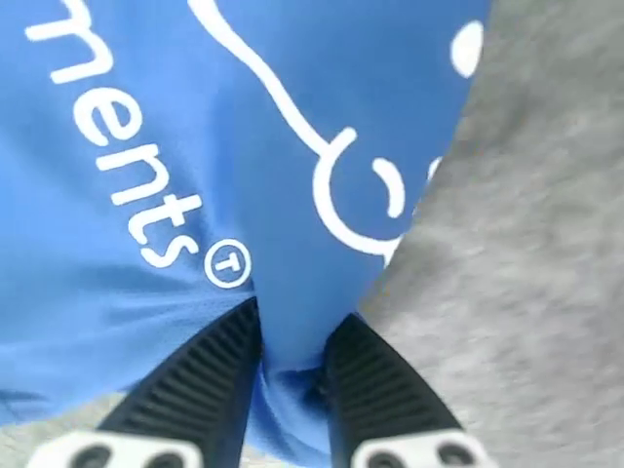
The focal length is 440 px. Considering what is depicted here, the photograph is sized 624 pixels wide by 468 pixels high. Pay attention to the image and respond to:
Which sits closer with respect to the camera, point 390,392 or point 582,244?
point 390,392

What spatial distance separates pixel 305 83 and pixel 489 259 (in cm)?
8.4

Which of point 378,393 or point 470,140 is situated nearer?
point 378,393

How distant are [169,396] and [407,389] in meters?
0.048

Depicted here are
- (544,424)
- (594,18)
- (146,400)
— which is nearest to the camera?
(146,400)

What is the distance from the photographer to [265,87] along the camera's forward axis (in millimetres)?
107

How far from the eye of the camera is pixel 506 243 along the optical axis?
0.467 feet

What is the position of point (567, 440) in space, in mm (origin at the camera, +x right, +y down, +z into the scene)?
(111, 93, 198)

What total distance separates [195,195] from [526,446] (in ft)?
0.601

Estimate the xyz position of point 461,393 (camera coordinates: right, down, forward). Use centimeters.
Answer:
(5.8, 6.5, 18.1)

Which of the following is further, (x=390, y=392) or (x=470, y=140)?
(x=470, y=140)

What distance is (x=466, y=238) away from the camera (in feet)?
0.464

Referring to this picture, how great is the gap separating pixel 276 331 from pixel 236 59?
72 mm

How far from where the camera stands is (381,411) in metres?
0.086

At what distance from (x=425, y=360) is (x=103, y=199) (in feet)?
0.416

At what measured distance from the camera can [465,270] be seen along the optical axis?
0.486 feet

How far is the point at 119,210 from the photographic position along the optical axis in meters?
0.127

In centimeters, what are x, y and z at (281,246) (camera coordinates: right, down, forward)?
(-1.1, 0.3, 12.2)

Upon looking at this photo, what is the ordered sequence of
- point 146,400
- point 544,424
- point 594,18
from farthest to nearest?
1. point 544,424
2. point 594,18
3. point 146,400

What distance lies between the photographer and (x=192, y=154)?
118mm

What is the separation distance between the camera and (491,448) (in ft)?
0.657

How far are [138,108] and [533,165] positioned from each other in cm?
11.0

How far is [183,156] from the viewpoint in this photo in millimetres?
119
